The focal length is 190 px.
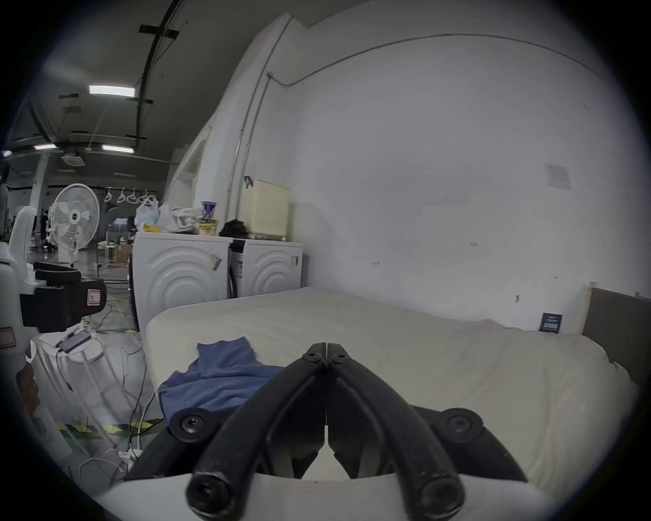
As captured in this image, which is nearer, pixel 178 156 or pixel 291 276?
pixel 291 276

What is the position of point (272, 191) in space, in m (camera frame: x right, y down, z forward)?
(-0.450, -0.585, 1.520)

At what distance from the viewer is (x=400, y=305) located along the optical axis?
1.21m

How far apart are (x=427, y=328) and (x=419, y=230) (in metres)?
0.64

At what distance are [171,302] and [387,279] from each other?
1.33 meters

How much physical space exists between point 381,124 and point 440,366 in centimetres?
165.0

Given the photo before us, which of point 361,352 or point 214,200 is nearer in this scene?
point 361,352

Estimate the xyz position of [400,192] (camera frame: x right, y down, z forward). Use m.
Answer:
(0.519, -0.471, 1.220)

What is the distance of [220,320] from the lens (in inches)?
26.68

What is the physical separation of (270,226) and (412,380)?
1480 mm

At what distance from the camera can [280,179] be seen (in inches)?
79.60

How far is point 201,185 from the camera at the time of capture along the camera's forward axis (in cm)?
198.1

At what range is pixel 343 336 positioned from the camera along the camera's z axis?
67.2 cm

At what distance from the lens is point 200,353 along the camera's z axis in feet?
1.40

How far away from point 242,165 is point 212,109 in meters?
4.08

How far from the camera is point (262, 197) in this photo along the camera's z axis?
1.46 m

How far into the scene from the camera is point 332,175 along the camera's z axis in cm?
157.2

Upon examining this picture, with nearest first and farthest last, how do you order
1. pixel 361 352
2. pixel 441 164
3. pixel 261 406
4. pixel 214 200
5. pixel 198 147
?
pixel 261 406, pixel 361 352, pixel 441 164, pixel 214 200, pixel 198 147

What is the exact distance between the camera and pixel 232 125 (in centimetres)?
166.1

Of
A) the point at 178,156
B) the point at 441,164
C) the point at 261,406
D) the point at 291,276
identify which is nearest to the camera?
the point at 261,406

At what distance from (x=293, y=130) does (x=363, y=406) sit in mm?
2468

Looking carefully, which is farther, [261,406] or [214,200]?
[214,200]

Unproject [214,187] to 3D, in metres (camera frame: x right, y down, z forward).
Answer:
(-1.150, -0.763, 1.691)
